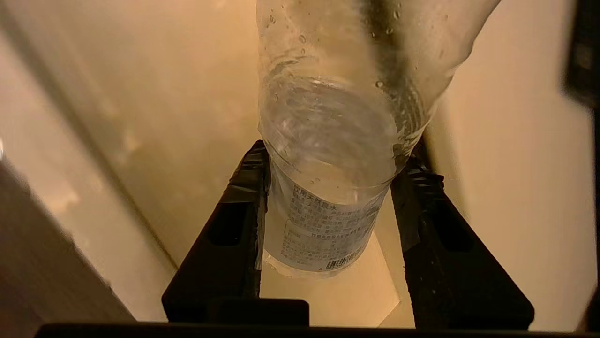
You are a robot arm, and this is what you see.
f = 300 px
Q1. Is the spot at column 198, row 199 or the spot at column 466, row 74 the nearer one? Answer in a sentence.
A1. The nearer one is the spot at column 466, row 74.

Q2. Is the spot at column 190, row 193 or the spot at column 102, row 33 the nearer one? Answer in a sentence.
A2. The nearer one is the spot at column 102, row 33.

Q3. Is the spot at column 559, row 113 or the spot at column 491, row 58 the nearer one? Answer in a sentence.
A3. The nearer one is the spot at column 491, row 58.

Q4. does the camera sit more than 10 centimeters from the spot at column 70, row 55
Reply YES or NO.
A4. YES

